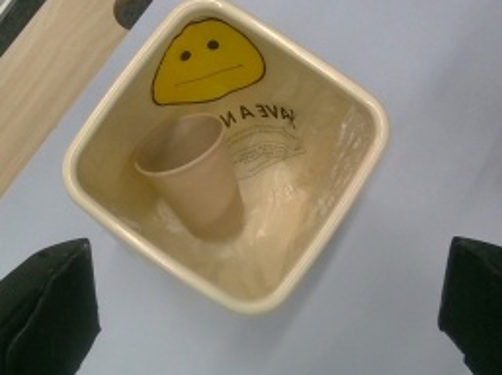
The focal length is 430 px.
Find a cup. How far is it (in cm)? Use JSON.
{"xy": [204, 208], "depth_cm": 35.3}
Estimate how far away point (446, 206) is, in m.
0.397
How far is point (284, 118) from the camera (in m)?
0.342
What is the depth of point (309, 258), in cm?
24.6
